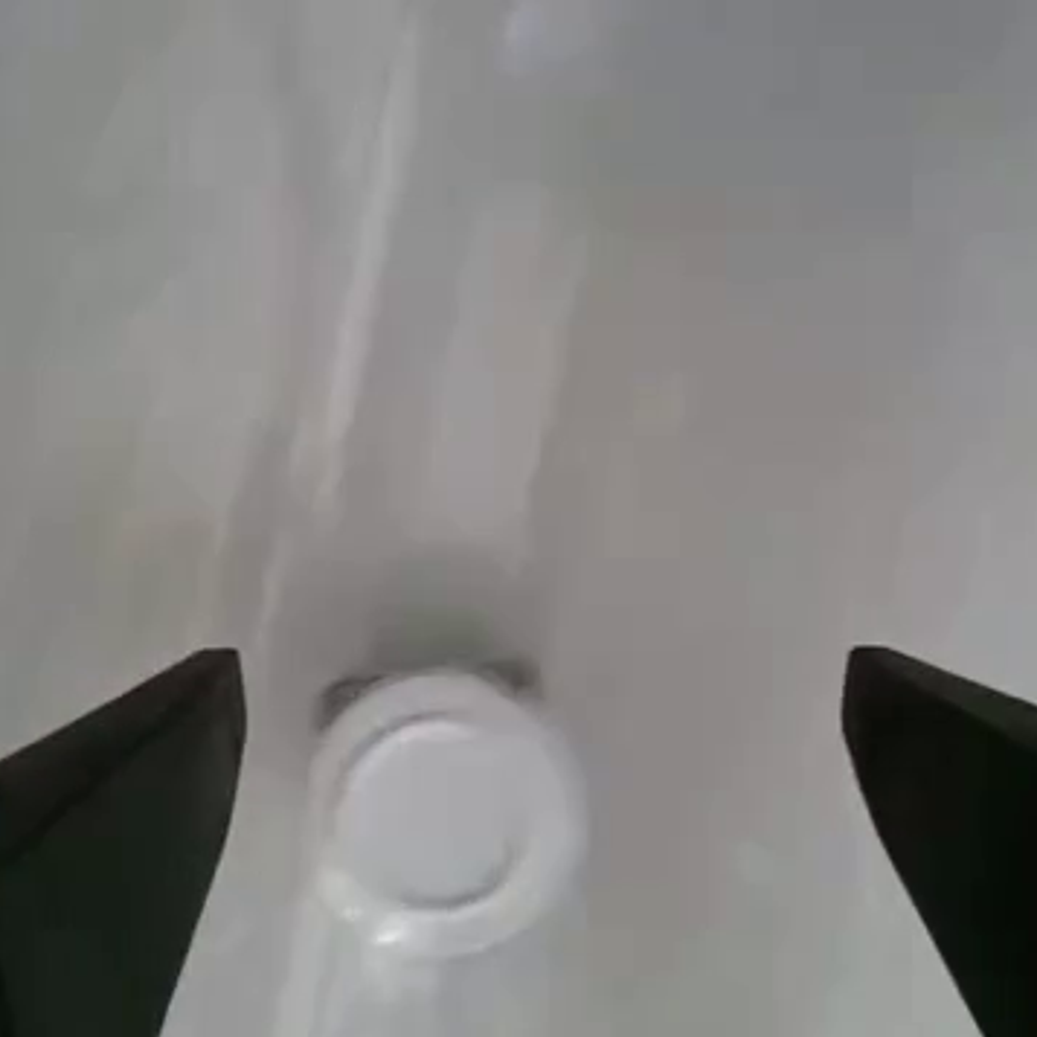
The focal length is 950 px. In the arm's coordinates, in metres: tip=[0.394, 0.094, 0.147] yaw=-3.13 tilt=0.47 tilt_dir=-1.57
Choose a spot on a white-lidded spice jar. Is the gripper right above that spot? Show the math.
White-lidded spice jar: at (445, 808)
Where the gripper would land: (495, 653)
Offset right in the picture ~ -0.012 m
Offset up in the picture ~ -0.022 m
Picture right, in the arm's axes = (cos(yaw), sin(yaw)) = (cos(-3.13), sin(-3.13)) = (-1.000, -0.012)
Picture up, in the arm's axes = (-sin(yaw), cos(yaw)) = (0.012, -1.000)
Move = offset right * picture right + offset up * picture up = -0.012 * (-1.000, -0.012) + (-0.022) * (0.012, -1.000) = (0.012, 0.022) m
New position = tip + move = (0.394, 0.094) + (0.012, 0.022) = (0.406, 0.116) m
Distance to move = sqrt(0.012**2 + 0.022**2) = 0.025 m
Lined up (within 0.02 m)? 0.025 >= 0.02, so no
